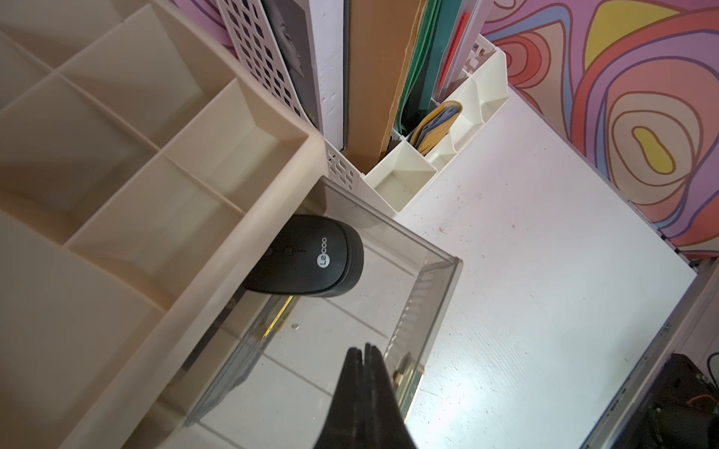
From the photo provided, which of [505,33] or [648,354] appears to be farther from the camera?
[505,33]

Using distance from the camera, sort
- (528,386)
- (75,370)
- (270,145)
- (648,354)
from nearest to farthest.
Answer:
(75,370) → (270,145) → (528,386) → (648,354)

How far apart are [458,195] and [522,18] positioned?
14.38 inches

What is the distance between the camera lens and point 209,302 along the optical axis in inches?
4.81

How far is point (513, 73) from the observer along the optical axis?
0.558 metres

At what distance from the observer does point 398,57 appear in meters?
0.226

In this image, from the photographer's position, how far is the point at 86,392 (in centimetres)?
10.6

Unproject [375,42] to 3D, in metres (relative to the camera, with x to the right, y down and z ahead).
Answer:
(0.014, -0.156, 0.234)

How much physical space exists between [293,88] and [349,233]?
213 millimetres

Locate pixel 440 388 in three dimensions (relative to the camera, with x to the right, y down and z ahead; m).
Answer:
(0.108, 0.213, 0.341)

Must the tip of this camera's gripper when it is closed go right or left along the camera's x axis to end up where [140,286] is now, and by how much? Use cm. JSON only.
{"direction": "left", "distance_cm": 10.5}

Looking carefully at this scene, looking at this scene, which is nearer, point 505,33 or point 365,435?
point 365,435

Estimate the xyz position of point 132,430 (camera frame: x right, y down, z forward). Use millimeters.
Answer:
(-111, 95, 122)

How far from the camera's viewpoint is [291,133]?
0.490 feet

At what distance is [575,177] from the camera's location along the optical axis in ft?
1.507

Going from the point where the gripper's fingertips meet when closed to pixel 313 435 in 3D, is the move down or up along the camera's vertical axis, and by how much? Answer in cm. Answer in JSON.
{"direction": "down", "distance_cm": 10.6}

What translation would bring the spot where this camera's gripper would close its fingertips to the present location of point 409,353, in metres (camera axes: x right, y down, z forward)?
(0.033, 0.034, 0.075)

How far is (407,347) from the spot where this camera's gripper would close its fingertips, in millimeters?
95

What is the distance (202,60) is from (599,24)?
59.1 cm

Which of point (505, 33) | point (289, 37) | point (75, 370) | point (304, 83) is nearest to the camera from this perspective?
point (75, 370)

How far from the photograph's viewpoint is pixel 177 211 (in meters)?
0.139

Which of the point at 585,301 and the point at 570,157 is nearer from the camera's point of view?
the point at 585,301

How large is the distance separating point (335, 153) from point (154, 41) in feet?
0.717

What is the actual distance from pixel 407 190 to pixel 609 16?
0.406 metres

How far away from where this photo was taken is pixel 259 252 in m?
0.145

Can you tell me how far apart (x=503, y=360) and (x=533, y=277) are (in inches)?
5.12

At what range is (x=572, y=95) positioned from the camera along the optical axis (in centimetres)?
49.1
